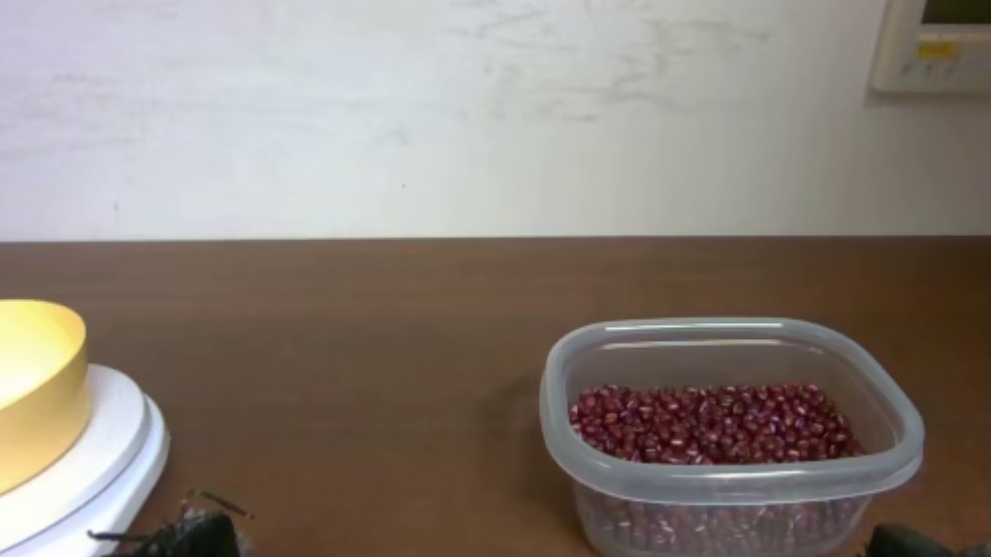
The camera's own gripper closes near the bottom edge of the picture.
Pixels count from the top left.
How much more forward travel do the fingers need to be level with the pale-yellow bowl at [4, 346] (inches)? Reply in plain English.
Answer:
8.5 in in the pointing direction.
The pale-yellow bowl: left or right of the hand? Reply in plain English.
Answer:
Left, judging by the image.
